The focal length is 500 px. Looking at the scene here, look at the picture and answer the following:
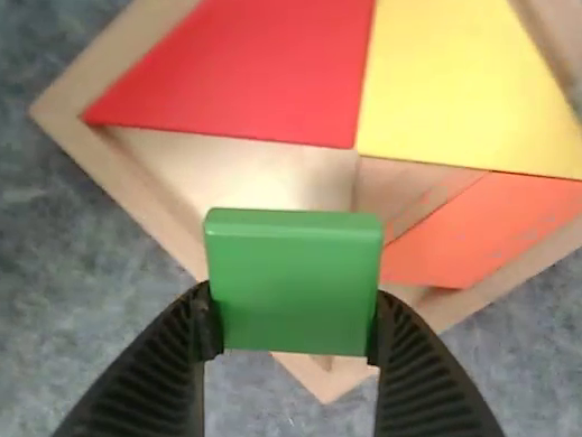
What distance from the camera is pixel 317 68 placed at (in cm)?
12.0

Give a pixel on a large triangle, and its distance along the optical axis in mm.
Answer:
(249, 54), 119 mm

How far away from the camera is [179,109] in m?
0.125

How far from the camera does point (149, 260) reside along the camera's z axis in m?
0.152

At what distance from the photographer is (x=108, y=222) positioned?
0.148 metres

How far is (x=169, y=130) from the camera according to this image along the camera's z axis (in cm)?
12.7

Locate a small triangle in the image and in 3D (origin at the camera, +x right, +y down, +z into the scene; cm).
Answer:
(485,229), at (5.2, 0.3, 13.4)

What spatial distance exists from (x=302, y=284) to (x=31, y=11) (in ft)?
0.308

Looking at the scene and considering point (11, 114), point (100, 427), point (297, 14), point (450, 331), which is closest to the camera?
point (100, 427)

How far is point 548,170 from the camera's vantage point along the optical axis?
0.127 m

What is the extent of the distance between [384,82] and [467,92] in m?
0.020

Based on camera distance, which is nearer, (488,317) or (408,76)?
(408,76)

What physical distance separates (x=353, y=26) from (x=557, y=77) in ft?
0.170

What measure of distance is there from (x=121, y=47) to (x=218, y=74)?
0.075 ft

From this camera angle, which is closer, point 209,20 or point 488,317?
point 209,20

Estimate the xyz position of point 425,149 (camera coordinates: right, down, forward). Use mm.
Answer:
(34, -17, 126)

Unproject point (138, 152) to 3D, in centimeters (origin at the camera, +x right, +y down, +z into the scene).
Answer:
(-4.0, -1.7, 13.7)

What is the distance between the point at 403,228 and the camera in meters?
0.134

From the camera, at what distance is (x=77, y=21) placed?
127 mm
